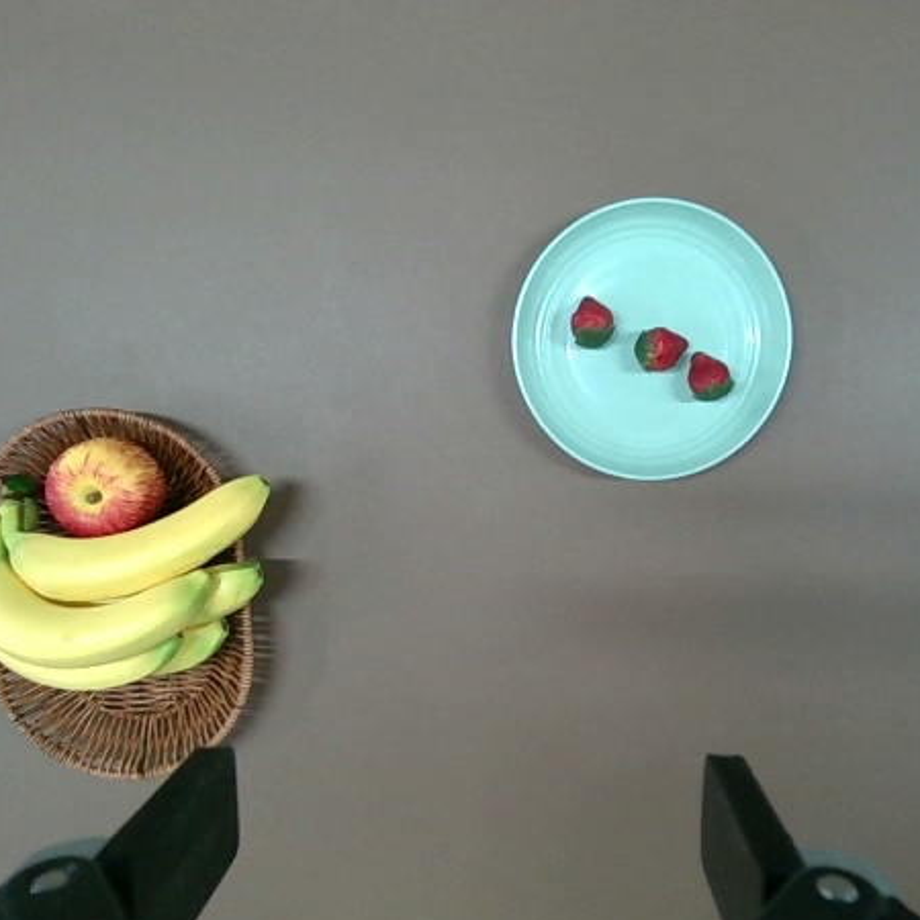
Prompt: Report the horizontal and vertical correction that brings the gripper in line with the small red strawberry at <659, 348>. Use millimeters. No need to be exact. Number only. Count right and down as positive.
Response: 106, -133

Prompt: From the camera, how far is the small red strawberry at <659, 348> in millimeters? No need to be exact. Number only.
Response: 553

